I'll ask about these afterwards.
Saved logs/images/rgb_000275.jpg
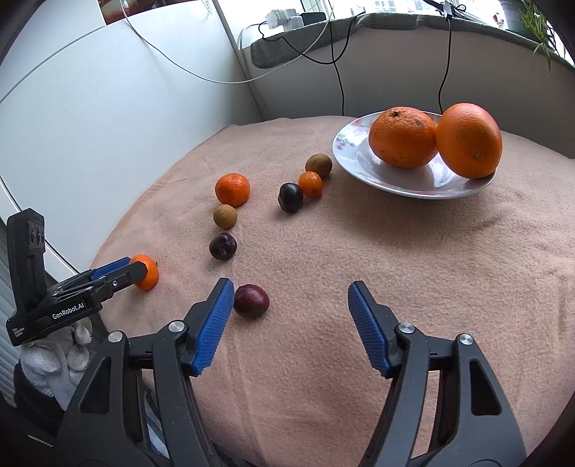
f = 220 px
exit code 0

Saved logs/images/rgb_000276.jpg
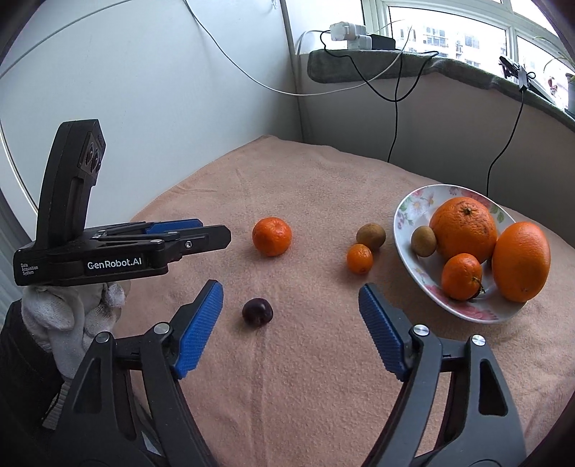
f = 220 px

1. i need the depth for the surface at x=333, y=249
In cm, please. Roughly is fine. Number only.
22
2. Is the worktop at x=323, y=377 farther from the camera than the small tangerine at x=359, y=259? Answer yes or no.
No.
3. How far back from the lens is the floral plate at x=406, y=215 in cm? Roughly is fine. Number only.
21
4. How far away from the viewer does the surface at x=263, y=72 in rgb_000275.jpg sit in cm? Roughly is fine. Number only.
48
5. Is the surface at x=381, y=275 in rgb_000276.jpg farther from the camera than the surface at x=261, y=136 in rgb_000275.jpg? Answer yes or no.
No.
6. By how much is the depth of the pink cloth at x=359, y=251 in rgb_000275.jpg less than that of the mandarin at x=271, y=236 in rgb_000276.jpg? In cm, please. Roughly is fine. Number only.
6
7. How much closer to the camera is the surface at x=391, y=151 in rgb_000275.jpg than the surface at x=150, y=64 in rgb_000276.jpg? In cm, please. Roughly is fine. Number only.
5
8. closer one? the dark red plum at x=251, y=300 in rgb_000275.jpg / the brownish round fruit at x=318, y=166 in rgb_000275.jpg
dark red plum
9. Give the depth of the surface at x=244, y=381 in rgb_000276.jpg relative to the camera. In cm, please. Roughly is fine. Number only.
14
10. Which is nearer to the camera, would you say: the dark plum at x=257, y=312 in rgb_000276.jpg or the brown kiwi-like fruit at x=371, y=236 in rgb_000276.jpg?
dark plum
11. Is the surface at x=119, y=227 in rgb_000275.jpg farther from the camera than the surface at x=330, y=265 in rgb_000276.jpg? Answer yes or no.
Yes.
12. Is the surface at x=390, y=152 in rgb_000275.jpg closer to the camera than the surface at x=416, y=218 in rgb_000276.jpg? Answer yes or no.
Yes.
